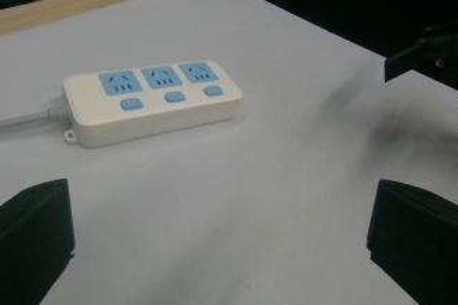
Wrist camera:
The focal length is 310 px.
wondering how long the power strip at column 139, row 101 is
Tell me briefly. 164 mm or so.
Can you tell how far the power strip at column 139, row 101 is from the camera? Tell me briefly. Depth: 271 mm.
